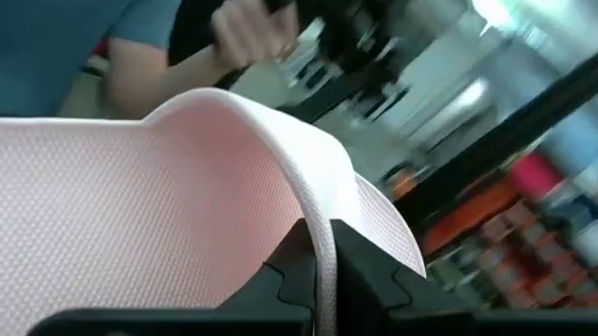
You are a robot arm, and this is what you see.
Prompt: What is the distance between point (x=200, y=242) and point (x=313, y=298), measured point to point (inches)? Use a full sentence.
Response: From point (x=200, y=242) to point (x=313, y=298) it is 3.2 inches.

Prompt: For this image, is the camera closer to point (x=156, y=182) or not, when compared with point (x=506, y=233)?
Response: yes

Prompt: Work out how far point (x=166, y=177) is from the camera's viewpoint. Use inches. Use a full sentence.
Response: The z-distance from the camera to point (x=166, y=177) is 5.3 inches.

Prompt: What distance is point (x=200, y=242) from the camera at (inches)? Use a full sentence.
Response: The distance between the lens and point (x=200, y=242) is 5.2 inches.

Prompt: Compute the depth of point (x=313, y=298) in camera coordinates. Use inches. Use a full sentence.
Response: From the look of it, point (x=313, y=298) is 2.5 inches from the camera.

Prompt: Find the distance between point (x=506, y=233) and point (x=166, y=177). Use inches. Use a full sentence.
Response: The distance separating point (x=506, y=233) and point (x=166, y=177) is roughly 80.5 inches.

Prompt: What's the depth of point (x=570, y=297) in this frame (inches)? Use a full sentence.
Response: Point (x=570, y=297) sits 64.2 inches from the camera.

